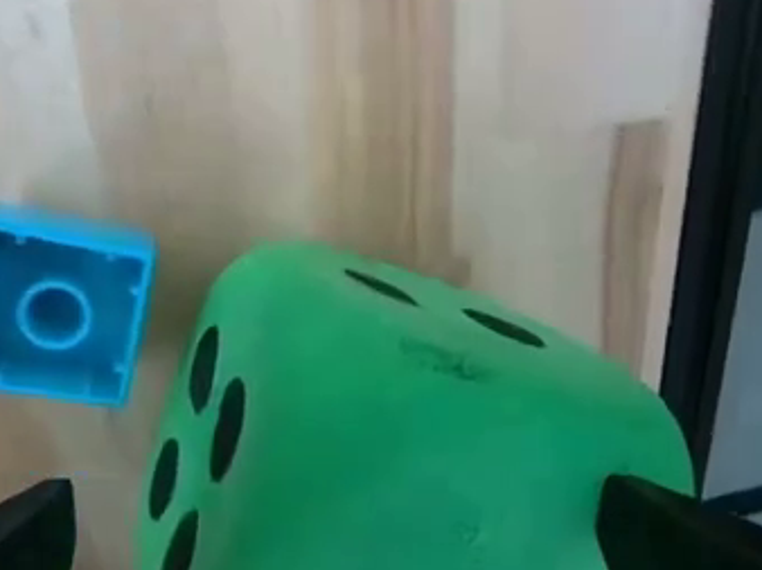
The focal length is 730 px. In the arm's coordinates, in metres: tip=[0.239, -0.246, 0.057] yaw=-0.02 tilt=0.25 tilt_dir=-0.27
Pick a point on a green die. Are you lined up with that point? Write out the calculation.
Green die: pixel (393, 519)
Going straight down, the gripper lands at: (342, 506)
Offset right in the image ≈ 0.004 m
Offset up in the image ≈ 0.003 m
Image right, in the arm's axes = (cos(yaw), sin(yaw)) = (cos(-0.02), sin(-0.02)) = (1.000, -0.020)
Image up, in the arm's axes = (-sin(yaw), cos(yaw)) = (0.020, 1.000)
Move = offset right × image right + offset up × image up = 0.004 × (1.000, -0.020) + 0.003 × (0.020, 1.000) = (0.004, 0.003) m
Goal = tip + move = (0.239, -0.246) + (0.004, 0.003) = (0.243, -0.243) m
Length of the move = √(0.004² + 0.003²) = 0.005 m
Lined up (within 0.02 m)? 0.005 < 0.02, so yes
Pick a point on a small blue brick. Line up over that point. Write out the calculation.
Small blue brick: pixel (55, 307)
Going straight down, the gripper lands at: (342, 506)
Offset right in the image ≈ -0.039 m
Offset up in the image ≈ 0.020 m
Image right, in the arm's axes = (cos(yaw), sin(yaw)) = (cos(-0.02), sin(-0.02)) = (1.000, -0.020)
Image up, in the arm's axes = (-sin(yaw), cos(yaw)) = (0.020, 1.000)
Move = offset right × image right + offset up × image up = -0.039 × (1.000, -0.020) + 0.020 × (0.020, 1.000) = (-0.039, 0.021) m
Goal = tip + move = (0.239, -0.246) + (-0.039, 0.021) = (0.200, -0.225) m
Length of the move = √((-0.039)² + 0.021²) = 0.044 m
Lined up to begin with (within 0.02 m)? 0.044 ≥ 0.02, so no
